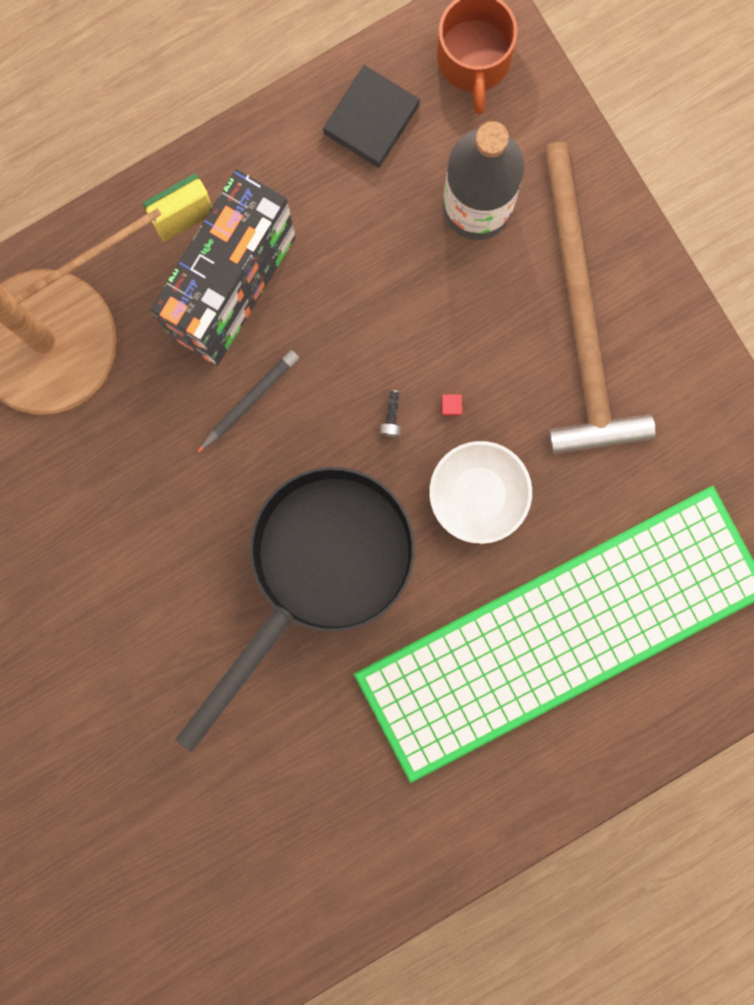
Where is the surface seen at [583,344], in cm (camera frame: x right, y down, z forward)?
(22.1, -16.9, 214.7)

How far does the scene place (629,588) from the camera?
2137 mm

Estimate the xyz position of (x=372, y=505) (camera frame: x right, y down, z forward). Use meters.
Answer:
(-0.005, 0.004, 2.157)

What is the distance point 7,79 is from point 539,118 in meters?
1.232

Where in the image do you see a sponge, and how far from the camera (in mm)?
(180, 207), 1947 mm

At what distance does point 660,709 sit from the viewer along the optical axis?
7.038ft

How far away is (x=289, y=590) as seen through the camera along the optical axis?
84.70 inches

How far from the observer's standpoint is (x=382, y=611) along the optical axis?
205.8 centimetres

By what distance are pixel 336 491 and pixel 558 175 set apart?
1.363 feet

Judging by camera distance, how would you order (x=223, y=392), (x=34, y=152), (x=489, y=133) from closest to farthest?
(x=489, y=133) < (x=223, y=392) < (x=34, y=152)

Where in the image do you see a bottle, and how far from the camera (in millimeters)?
[482, 182], 1963 millimeters

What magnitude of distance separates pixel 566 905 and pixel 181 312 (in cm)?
141.9

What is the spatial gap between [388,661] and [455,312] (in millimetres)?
384

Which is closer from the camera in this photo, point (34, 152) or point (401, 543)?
point (401, 543)

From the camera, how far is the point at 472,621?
7.016ft

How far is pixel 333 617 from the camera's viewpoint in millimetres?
2149

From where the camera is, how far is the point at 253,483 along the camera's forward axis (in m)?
2.163

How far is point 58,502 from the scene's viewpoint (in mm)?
2163

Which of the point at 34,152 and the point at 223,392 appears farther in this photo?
the point at 34,152
